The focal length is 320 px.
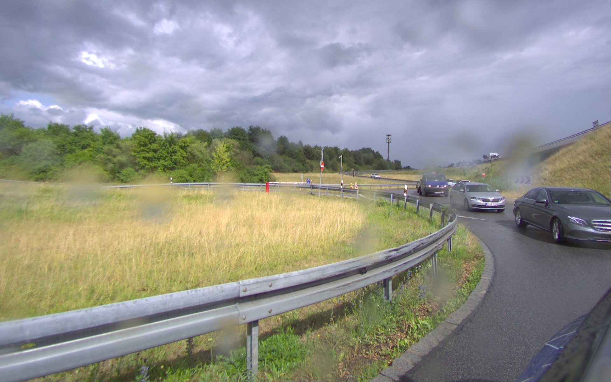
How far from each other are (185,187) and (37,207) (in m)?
18.9

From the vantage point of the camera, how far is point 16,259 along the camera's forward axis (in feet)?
21.3

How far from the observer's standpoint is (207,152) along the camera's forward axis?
51583 mm

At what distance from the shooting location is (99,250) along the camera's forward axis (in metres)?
8.29

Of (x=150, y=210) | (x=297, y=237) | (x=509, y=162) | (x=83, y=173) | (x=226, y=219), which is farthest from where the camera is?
(x=509, y=162)

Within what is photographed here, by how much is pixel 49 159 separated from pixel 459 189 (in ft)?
186

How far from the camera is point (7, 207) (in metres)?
17.0

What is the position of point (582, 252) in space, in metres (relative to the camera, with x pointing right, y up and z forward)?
(6.39, -1.42, 7.17)

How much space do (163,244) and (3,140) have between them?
63220 mm

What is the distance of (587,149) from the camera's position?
1005 inches

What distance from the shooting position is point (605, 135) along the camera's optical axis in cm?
2534

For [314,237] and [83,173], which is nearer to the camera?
[314,237]

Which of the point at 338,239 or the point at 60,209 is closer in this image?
the point at 338,239

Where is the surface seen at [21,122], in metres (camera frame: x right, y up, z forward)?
(-49.96, 11.09, 56.44)

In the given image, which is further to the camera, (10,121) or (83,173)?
(10,121)

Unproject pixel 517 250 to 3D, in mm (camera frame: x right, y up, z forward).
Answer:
(5103, -1428, 7443)

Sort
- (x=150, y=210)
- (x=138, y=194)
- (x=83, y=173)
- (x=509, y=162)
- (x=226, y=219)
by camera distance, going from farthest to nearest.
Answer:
(x=509, y=162) > (x=83, y=173) > (x=138, y=194) > (x=150, y=210) > (x=226, y=219)

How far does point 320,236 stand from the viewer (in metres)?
8.99

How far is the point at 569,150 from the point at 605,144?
7.38m

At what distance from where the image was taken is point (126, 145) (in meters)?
51.4

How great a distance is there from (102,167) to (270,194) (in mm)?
36317

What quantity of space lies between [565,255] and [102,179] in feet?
180

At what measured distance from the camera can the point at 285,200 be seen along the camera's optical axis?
883 inches
